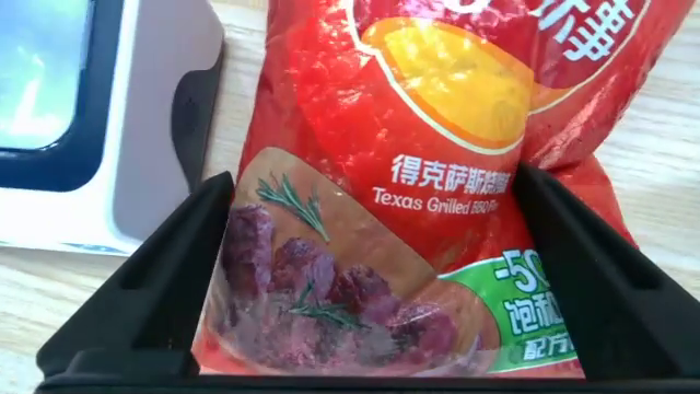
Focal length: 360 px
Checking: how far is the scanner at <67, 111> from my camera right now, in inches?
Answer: Roughly 4.1 inches
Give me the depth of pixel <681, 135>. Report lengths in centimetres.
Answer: Roughly 16.7 centimetres
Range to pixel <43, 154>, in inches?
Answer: Roughly 4.0 inches
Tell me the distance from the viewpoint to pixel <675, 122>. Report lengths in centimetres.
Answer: Roughly 16.8 centimetres
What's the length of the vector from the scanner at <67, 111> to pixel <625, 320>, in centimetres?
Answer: Roughly 14.9 centimetres
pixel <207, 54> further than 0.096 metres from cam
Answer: Yes
